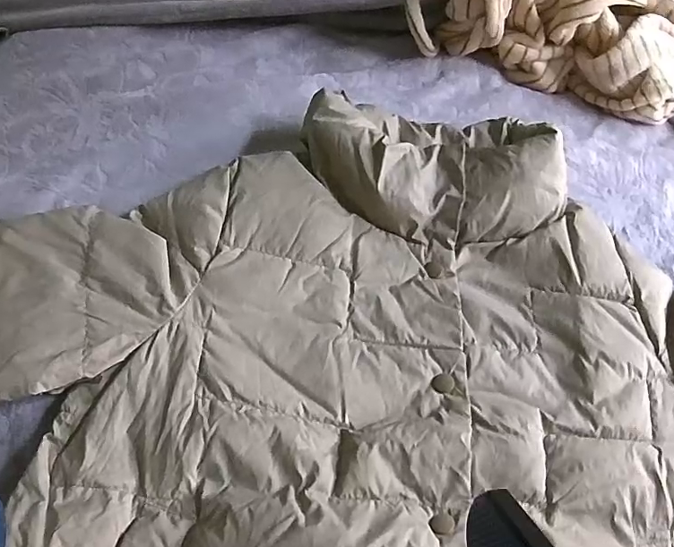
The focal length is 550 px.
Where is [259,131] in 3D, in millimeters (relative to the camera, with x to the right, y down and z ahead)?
(-72, -141, 530)

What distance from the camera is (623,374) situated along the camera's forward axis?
0.392m

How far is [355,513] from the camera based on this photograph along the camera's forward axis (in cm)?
30.4

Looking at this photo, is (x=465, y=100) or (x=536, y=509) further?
(x=465, y=100)

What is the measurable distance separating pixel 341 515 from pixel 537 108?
0.535 m

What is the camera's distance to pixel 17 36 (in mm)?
630

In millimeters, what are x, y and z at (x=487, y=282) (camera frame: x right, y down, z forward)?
(124, 5, 444)

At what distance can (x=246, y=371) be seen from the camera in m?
0.365

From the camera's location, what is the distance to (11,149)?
19.08 inches

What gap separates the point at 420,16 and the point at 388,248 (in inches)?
12.55

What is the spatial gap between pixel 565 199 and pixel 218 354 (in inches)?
12.87

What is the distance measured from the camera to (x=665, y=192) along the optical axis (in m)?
0.552

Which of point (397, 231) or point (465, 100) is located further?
point (465, 100)

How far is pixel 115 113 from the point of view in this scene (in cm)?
53.0

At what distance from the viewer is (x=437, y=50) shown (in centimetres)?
67.5

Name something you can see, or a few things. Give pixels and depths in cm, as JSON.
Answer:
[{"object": "beige quilted jacket", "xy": [317, 438], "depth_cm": 34.1}]

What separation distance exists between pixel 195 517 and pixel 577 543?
0.815 ft

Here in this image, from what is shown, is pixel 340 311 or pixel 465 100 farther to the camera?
pixel 465 100
